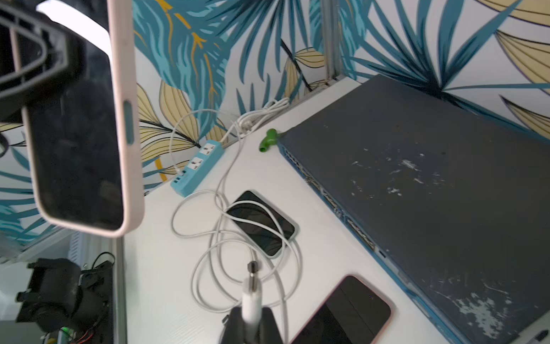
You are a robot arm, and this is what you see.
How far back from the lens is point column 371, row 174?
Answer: around 43.7cm
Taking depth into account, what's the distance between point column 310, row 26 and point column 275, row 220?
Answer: around 50.3cm
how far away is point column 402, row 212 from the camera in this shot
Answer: around 38.2cm
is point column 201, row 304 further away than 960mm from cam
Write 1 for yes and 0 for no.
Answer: 0
